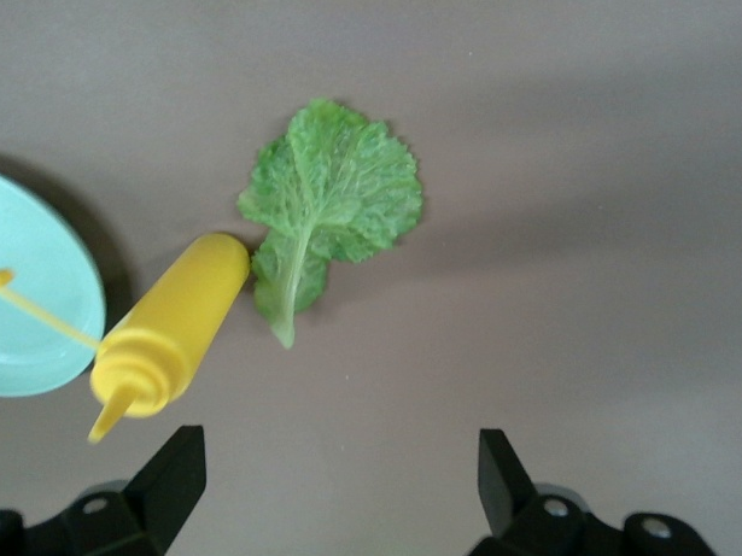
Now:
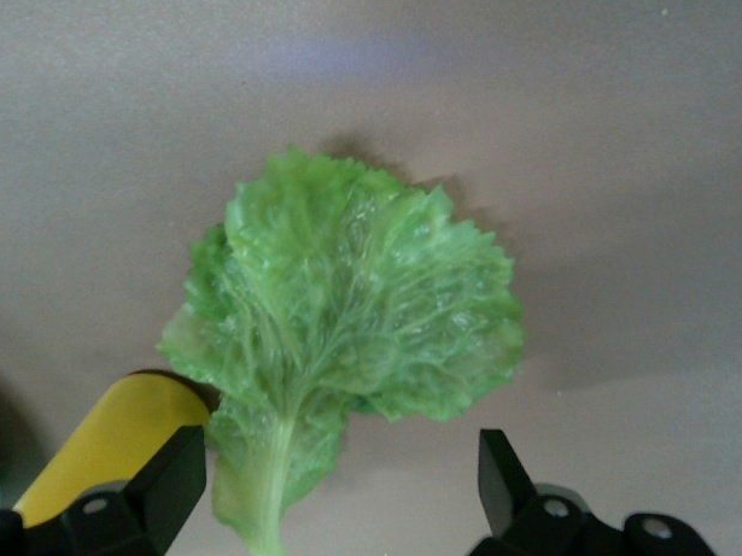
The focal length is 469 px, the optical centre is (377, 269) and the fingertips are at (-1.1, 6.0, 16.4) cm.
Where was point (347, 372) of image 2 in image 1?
[336, 214]
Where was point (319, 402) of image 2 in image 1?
[318, 240]
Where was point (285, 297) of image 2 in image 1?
[310, 168]
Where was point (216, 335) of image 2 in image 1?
[266, 202]
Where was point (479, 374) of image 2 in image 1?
[400, 220]
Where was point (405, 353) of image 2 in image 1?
[364, 207]
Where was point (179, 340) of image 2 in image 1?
[247, 202]
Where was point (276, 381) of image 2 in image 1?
[299, 222]
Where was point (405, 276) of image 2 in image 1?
[366, 164]
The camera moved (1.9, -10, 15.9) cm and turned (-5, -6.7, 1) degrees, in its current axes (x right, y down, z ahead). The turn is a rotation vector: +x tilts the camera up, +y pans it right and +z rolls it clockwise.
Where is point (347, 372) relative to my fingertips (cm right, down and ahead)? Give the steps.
Match in image 1: (336, 214)
Lens distortion: small
Corrected for the turn = (336, 214) rotated by (5, 6.7, -1) degrees = (389, 172)
Shift in y = 172 - 372 = -200 px
Pixels from centre = 172 - 269 = -97 px
Depth = (focal length × move down - pixels from centre × move ahead) / shift = (469 × (-10) - (-97) × 15.9) / (-200) = (-4690 - (-1542.3)) / (-200) = -3147.7 / (-200) = 15.7 cm
Right of the camera = (x - centre x) × depth / focal length = (347 - 377) × 15.7 / 469 = -1.0 cm
Down from the camera = (y - centre y) × depth / focal length = (372 - 269) × 15.7 / 469 = 3.4 cm
From the fingertips = (right, down, depth) - fingertips = (-1.0, 3.4, 15.7) - (-1.1, 6.0, 16.4) = (0.1, -2.6, -0.7) cm
Would closing now pinch that exact spot? no
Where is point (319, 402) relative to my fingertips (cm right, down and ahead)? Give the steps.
Match in image 1: (318, 240)
Lens distortion: small
Corrected for the turn = (318, 240) rotated by (5, 6.7, -1) degrees = (372, 199)
Shift in y = 199 - 402 = -203 px
Pixels from centre = 199 - 269 = -70 px
Depth = (focal length × move down - pixels from centre × move ahead) / shift = (469 × (-10) - (-70) × 15.9) / (-203) = (-4690 - (-1113)) / (-203) = -3577 / (-203) = 17.6 cm
Right of the camera = (x - centre x) × depth / focal length = (319 - 377) × 17.6 / 469 = -2.2 cm
Down from the camera = (y - centre y) × depth / focal length = (402 - 269) × 17.6 / 469 = 5.0 cm
From the fingertips = (right, down, depth) - fingertips = (-2.2, 5.0, 17.6) - (-1.1, 6.0, 16.4) = (-1.1, -1.0, 1.2) cm
Would closing now pinch that exact spot? maybe
